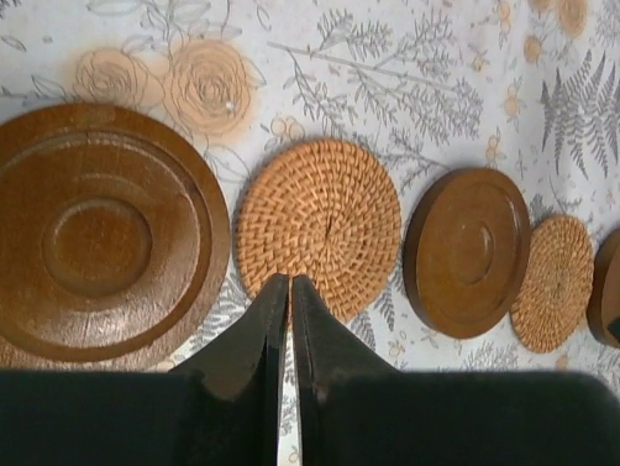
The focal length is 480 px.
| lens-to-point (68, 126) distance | 16.9 cm. |
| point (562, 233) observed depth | 36.4 cm. |
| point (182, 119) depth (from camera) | 20.2 cm. |
